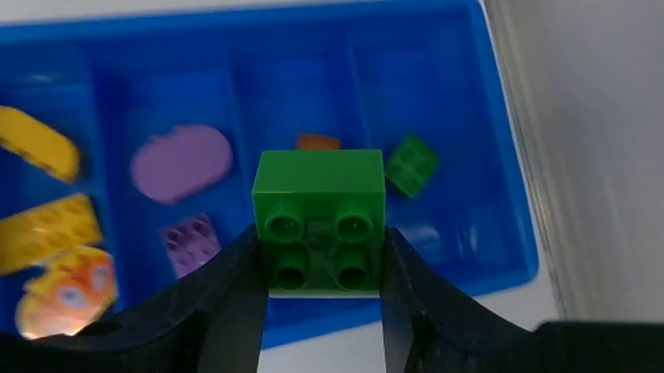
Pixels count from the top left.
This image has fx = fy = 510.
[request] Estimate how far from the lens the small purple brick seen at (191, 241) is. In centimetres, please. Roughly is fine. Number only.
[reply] 33
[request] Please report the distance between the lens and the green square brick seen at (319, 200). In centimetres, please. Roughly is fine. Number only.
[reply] 12
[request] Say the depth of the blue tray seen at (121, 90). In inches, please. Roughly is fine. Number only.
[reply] 14
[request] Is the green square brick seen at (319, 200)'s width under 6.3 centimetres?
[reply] Yes
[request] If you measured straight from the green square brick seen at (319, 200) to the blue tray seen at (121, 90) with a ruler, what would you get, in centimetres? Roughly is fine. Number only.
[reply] 28
